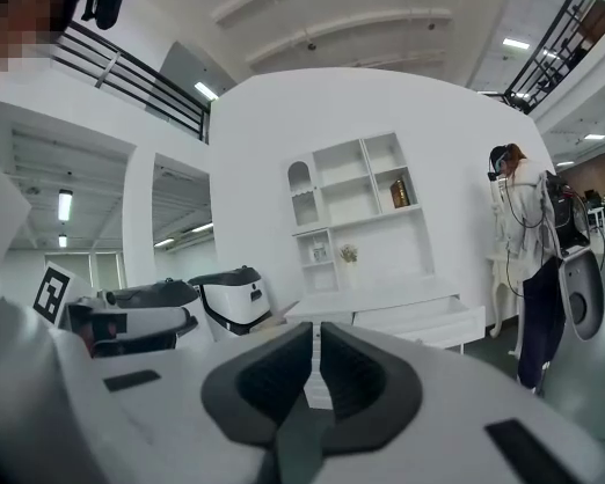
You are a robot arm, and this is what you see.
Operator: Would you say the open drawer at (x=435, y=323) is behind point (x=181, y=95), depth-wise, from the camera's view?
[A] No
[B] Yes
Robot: [A] No
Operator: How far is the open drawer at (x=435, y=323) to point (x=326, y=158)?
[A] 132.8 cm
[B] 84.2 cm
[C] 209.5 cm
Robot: [A] 132.8 cm
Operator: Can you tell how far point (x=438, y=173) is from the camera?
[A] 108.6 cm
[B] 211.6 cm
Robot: [A] 108.6 cm
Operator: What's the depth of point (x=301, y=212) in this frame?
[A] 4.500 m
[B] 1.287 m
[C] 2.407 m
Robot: [B] 1.287 m
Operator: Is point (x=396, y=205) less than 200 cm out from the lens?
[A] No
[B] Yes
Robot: [B] Yes
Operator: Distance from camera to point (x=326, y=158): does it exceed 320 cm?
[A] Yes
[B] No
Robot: [B] No
